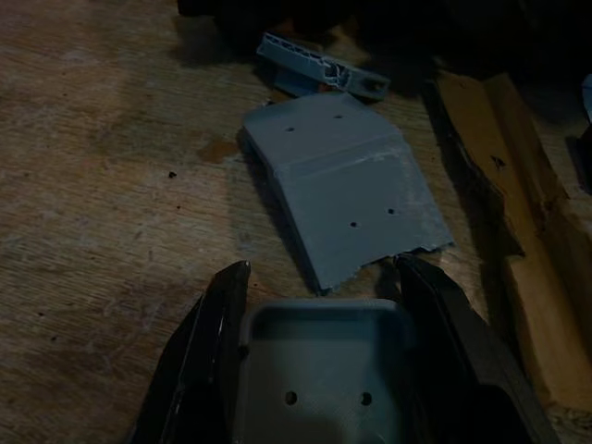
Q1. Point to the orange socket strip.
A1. not in this picture

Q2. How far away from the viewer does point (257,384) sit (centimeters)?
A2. 9.2

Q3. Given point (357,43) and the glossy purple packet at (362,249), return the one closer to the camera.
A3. not visible

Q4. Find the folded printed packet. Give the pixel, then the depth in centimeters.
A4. not in the image

